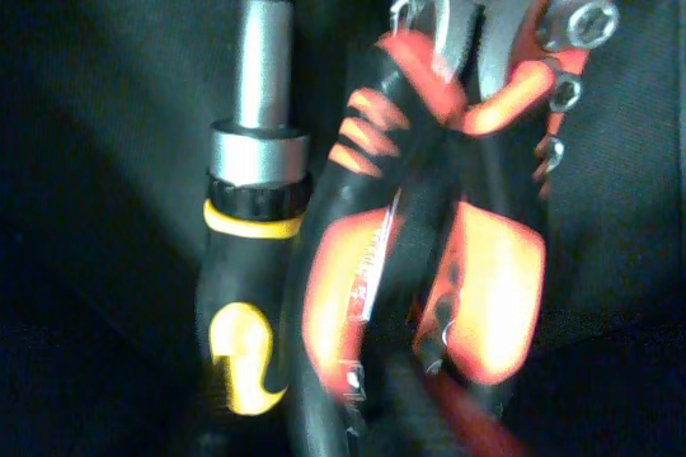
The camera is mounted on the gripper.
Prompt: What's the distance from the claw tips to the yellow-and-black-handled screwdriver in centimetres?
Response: 4.9

